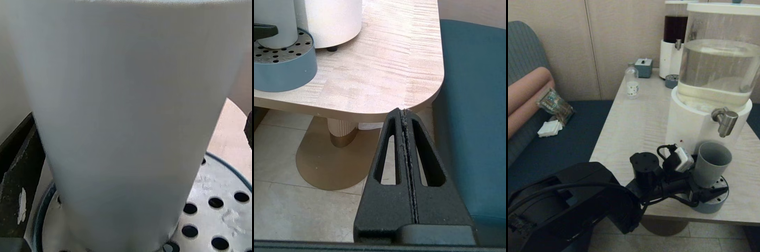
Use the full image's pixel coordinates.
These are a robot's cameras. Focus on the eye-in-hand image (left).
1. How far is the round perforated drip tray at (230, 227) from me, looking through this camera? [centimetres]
Estimated at 13.9 centimetres.
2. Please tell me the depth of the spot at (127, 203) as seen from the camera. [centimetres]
The camera is 10.0 centimetres from the spot at (127, 203).
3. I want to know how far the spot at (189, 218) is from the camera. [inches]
It's 5.6 inches away.
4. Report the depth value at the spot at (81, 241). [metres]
Around 0.135 metres.
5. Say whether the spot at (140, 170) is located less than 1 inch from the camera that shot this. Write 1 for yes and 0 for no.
0
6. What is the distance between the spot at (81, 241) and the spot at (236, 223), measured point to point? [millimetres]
About 83 millimetres.
